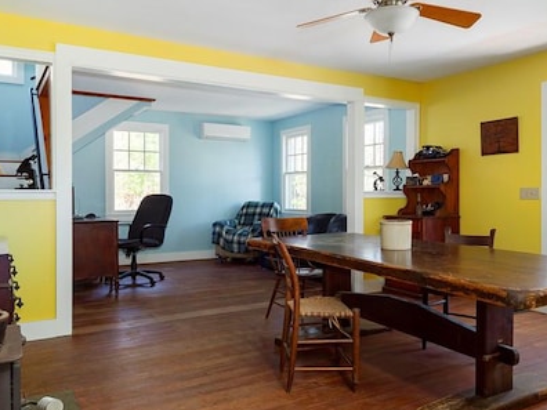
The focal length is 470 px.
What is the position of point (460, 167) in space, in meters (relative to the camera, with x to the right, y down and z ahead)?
(2.04, -0.41, 4.99)

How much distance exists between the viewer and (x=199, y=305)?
175 inches

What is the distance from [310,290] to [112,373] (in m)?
2.66

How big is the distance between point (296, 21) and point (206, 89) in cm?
129

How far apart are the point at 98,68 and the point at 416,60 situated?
9.46 ft

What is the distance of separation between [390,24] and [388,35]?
0.19 metres

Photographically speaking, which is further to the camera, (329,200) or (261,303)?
(329,200)

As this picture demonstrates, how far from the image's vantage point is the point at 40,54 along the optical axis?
11.7ft

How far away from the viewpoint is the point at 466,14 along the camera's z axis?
2.51 metres

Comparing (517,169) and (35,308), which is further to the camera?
(517,169)

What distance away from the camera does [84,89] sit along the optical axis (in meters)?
5.93

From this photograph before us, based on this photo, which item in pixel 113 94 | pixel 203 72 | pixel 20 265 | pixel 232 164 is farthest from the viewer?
pixel 232 164

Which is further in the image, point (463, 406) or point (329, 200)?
point (329, 200)

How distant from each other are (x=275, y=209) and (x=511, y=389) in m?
5.24

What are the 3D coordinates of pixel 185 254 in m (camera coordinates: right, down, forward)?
(-1.39, 0.80, 7.56)

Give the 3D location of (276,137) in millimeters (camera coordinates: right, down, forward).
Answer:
(70, -1188, 8213)

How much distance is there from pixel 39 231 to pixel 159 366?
58.2 inches

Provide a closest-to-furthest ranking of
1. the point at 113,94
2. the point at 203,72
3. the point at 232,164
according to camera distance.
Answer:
the point at 203,72 < the point at 113,94 < the point at 232,164

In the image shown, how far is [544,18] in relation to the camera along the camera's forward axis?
337cm

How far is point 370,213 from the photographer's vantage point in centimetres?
517

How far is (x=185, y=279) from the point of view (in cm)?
583

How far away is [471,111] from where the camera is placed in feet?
15.9

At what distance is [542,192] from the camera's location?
4.15 m
